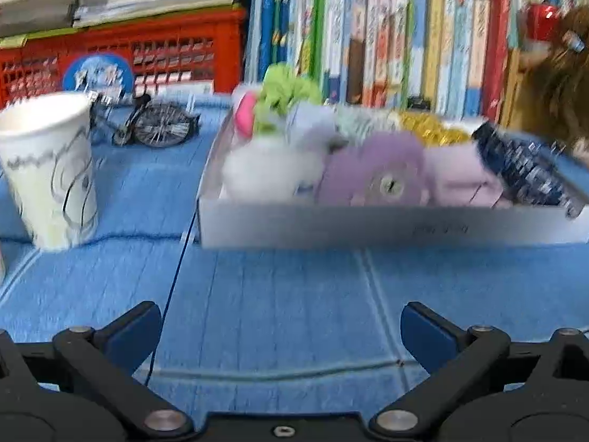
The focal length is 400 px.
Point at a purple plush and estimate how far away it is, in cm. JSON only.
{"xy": [381, 171], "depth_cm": 25.3}
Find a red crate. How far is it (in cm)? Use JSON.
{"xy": [201, 44], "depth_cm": 43.2}
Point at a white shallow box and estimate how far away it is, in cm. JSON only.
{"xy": [228, 223], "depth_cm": 22.7}
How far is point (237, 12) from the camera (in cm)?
40.5
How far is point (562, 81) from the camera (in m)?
0.41
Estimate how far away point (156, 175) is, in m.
0.33
